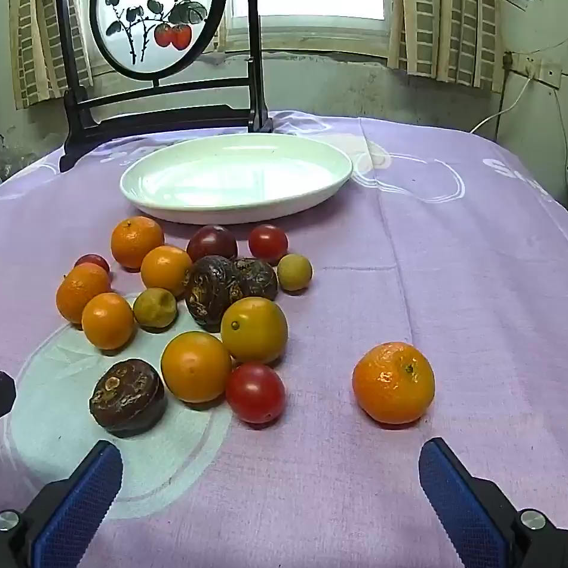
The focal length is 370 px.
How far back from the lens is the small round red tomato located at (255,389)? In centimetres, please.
about 17.4 cm
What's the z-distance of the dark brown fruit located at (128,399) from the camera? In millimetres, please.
about 174 mm
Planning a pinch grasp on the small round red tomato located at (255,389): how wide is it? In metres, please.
about 0.029 m
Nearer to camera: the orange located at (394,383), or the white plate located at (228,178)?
the orange
